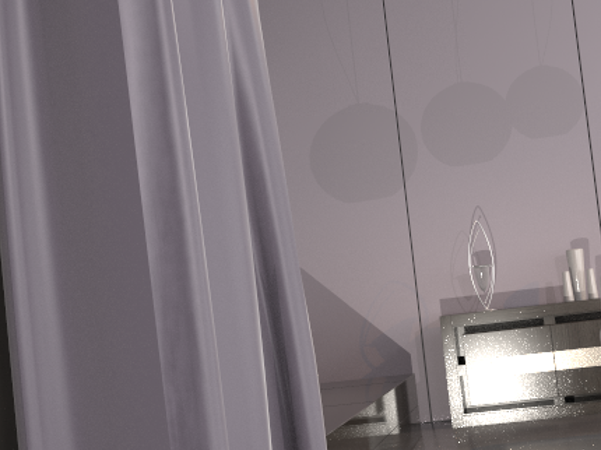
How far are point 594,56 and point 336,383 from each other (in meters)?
2.24

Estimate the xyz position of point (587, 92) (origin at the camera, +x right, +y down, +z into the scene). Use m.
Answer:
(1.51, -0.70, 6.46)

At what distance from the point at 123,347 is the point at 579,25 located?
595 cm

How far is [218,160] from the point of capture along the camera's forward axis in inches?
41.2

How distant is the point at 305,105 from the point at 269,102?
5.28 meters

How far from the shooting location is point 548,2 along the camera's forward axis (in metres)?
6.52

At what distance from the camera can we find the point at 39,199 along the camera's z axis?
889 millimetres

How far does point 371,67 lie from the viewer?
668 cm

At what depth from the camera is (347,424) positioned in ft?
12.3

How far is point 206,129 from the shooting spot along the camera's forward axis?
1.04 metres

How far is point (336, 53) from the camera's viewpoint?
6.72 m

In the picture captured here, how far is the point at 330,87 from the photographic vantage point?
22.0 feet

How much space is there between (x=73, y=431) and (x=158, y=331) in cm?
11

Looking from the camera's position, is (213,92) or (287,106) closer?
(213,92)

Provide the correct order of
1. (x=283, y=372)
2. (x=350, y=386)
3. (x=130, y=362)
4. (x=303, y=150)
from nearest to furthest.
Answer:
1. (x=130, y=362)
2. (x=283, y=372)
3. (x=350, y=386)
4. (x=303, y=150)

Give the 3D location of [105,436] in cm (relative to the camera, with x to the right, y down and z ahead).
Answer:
(-14, 15, 87)

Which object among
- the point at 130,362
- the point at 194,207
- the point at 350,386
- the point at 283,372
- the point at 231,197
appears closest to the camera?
the point at 130,362

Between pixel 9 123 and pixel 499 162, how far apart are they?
579cm

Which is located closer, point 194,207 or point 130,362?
point 130,362

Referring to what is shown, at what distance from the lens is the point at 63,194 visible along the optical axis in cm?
89

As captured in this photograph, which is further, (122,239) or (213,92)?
(213,92)

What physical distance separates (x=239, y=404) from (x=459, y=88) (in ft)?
18.7

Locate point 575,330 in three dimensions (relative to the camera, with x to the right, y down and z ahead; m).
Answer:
(1.34, 0.52, 5.99)
